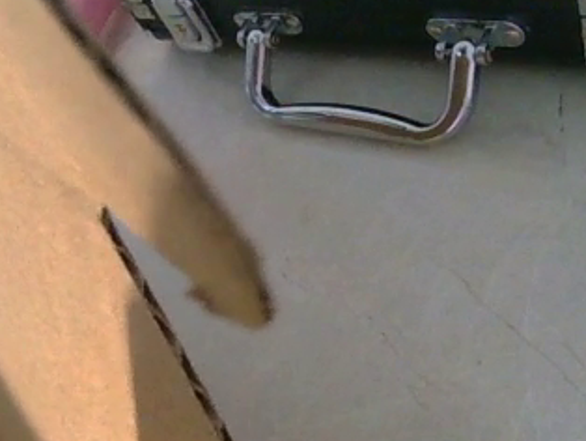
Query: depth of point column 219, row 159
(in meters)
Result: 0.334
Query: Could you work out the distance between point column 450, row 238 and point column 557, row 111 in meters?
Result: 0.061
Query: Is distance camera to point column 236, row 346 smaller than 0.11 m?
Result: no
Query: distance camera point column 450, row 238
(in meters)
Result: 0.262
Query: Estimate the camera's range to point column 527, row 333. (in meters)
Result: 0.231
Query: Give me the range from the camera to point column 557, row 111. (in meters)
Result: 0.274
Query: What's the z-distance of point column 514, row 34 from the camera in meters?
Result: 0.262
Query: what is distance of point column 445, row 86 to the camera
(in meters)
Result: 0.299
